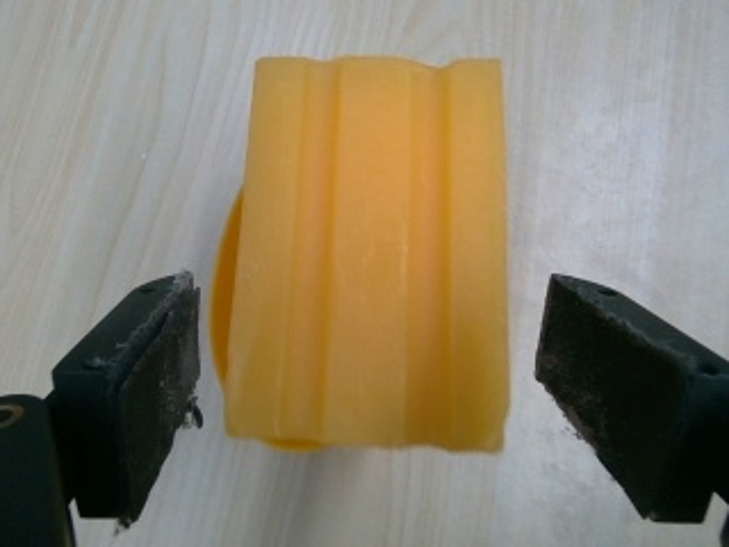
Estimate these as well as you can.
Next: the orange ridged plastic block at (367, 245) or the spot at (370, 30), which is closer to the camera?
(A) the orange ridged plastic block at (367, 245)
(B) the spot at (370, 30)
(A) the orange ridged plastic block at (367, 245)
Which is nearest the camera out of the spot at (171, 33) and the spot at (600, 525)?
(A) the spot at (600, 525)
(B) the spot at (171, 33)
(A) the spot at (600, 525)
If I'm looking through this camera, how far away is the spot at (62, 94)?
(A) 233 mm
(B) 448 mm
(A) 233 mm
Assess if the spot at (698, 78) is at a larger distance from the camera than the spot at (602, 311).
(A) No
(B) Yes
(B) Yes
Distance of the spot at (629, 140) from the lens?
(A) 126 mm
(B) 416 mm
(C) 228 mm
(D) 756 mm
(C) 228 mm
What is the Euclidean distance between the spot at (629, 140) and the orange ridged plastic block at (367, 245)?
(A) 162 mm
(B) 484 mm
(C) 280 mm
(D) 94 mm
(A) 162 mm
